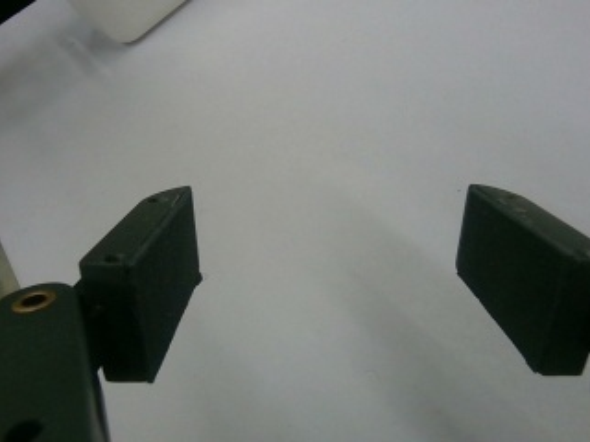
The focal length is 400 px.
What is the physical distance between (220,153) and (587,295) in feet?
0.666

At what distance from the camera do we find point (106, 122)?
0.975 feet

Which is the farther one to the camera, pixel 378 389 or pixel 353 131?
pixel 353 131

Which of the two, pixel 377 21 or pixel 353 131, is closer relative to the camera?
pixel 353 131

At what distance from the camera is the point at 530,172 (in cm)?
17.2

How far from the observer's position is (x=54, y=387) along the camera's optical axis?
52mm

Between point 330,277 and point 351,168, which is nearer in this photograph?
point 330,277

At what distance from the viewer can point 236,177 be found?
22.6cm

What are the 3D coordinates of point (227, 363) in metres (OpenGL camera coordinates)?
(-0.028, -0.061, -0.170)

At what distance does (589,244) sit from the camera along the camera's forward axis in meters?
0.075

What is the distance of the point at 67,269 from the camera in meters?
0.230

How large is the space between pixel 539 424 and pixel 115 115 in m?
0.309

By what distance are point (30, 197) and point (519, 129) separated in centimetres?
30.3

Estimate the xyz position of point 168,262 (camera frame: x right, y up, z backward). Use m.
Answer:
(-0.027, -0.009, -0.085)

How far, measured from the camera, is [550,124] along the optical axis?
181 mm

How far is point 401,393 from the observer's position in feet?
0.470

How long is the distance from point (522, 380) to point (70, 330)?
0.137 m

